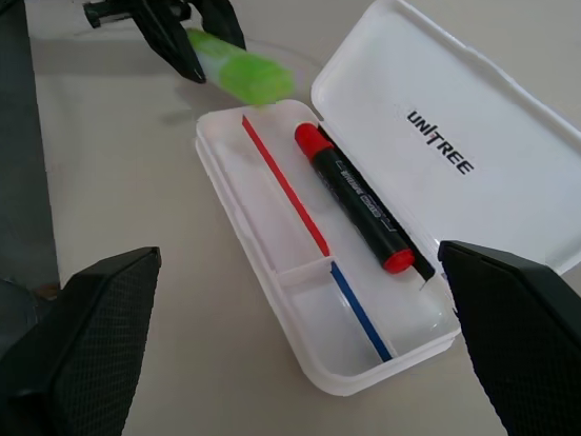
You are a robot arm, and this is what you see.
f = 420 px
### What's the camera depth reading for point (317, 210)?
28.0 centimetres or so.

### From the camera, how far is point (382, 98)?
It's about 26.9 centimetres away.

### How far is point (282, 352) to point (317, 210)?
Roughly 10.1 centimetres.

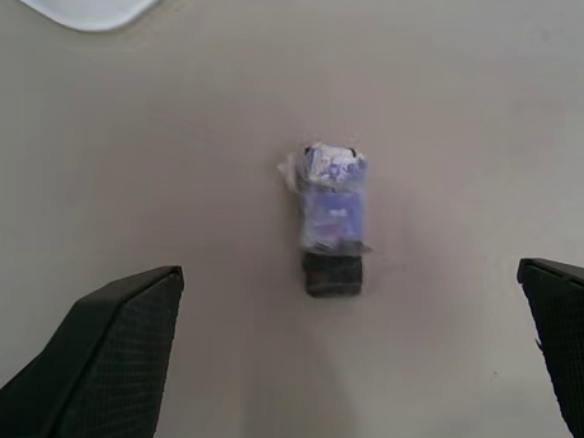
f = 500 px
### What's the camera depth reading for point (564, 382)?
8.2 centimetres or so.

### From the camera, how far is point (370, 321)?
It's about 15.9 centimetres away.

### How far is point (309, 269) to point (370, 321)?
Roughly 2.6 centimetres.

